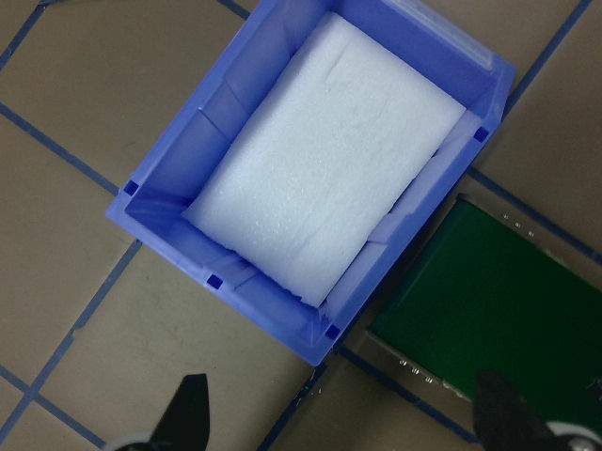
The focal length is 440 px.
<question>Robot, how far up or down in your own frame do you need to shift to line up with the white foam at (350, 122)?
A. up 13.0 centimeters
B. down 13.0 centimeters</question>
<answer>A. up 13.0 centimeters</answer>
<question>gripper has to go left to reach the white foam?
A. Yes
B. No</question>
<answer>B. No</answer>
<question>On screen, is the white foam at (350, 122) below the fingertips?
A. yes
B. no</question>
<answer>B. no</answer>
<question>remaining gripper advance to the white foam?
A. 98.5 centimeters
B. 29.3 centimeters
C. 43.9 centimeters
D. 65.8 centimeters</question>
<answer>B. 29.3 centimeters</answer>
